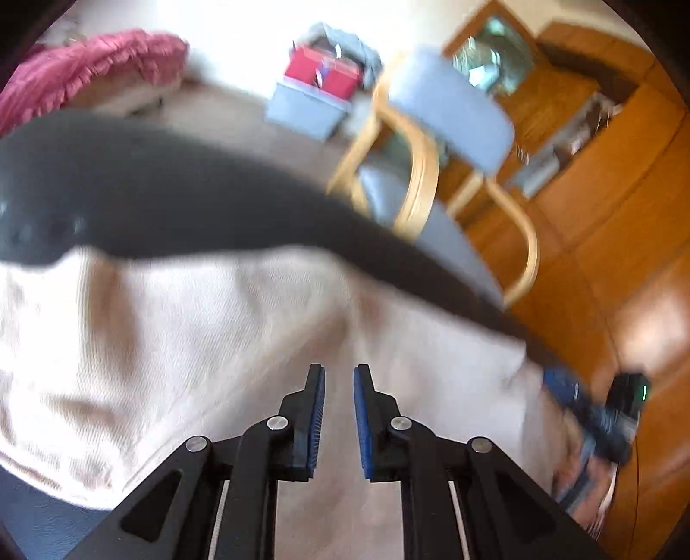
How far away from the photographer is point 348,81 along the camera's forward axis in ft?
4.421

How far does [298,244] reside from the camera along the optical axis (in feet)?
0.738

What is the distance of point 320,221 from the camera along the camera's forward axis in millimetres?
253

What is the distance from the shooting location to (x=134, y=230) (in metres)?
0.147

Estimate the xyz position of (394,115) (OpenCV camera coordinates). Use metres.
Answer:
(0.099, -0.315, 0.365)

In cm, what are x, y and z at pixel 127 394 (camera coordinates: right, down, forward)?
(-10.2, 4.6, 9.4)

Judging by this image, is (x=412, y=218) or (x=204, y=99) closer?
(x=412, y=218)

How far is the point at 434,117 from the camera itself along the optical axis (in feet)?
1.752

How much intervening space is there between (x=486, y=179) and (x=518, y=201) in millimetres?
794

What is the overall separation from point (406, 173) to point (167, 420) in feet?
9.413

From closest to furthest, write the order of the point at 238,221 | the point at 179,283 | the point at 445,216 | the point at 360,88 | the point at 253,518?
the point at 253,518
the point at 179,283
the point at 238,221
the point at 445,216
the point at 360,88

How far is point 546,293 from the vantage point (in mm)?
988

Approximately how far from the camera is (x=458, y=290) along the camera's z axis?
12.87 inches

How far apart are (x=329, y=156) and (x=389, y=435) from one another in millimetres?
1935

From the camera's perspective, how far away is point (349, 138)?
7.125ft

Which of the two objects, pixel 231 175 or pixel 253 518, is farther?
pixel 231 175

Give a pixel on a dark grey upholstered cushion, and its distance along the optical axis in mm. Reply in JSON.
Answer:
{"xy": [173, 202], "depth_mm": 175}

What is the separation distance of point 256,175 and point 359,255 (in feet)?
0.438
